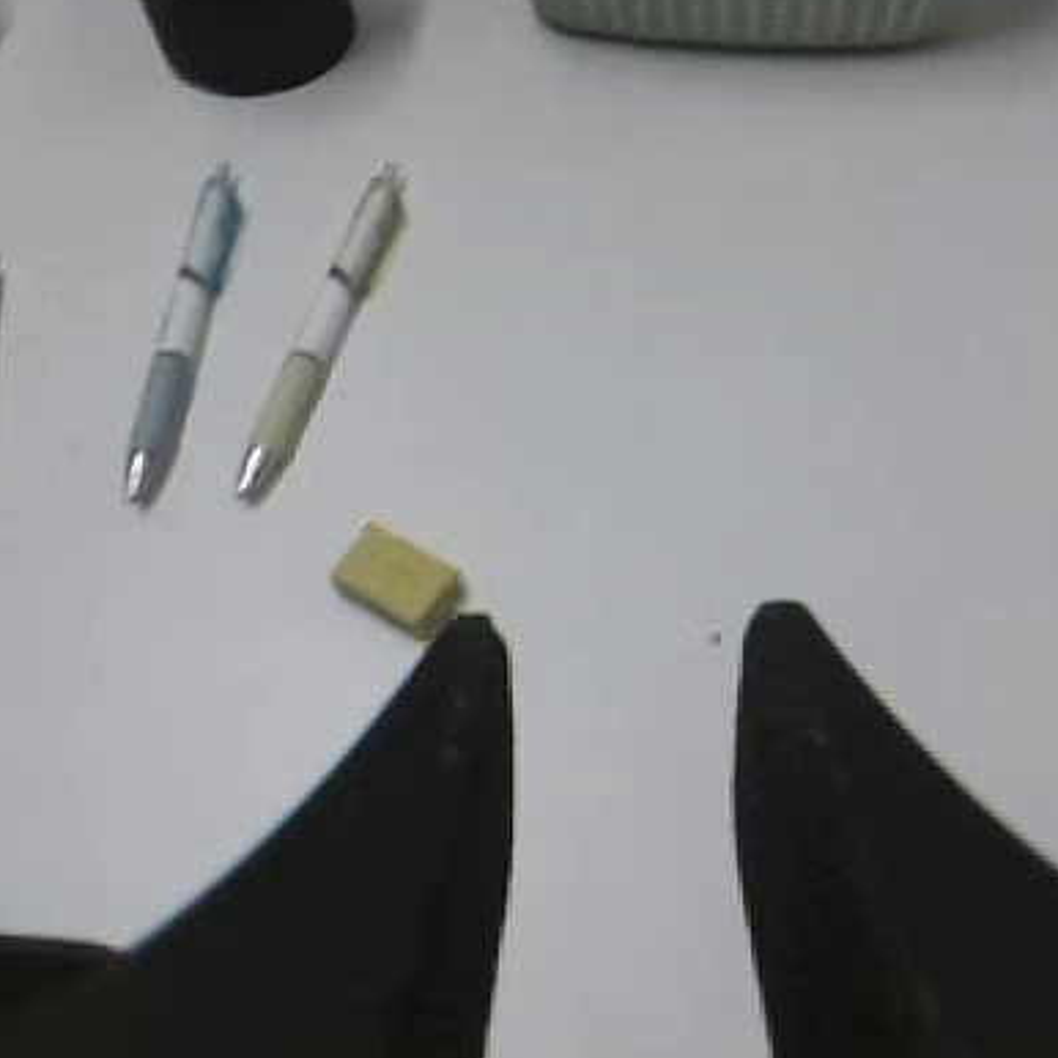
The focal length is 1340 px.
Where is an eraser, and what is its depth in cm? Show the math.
Location: (398, 582)
Endpoints: (382, 614), (418, 550)
Size in pixels = √((418 − 382)² + (614 − 550)²) = 73 px
True size ≈ 2.1 cm
Depth = focal length × true size ÷ size in pixels = 1340 × 2.1 ÷ 73 = 38.5 cm
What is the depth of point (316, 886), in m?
0.076
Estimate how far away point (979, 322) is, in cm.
43.8
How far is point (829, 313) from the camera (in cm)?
44.3
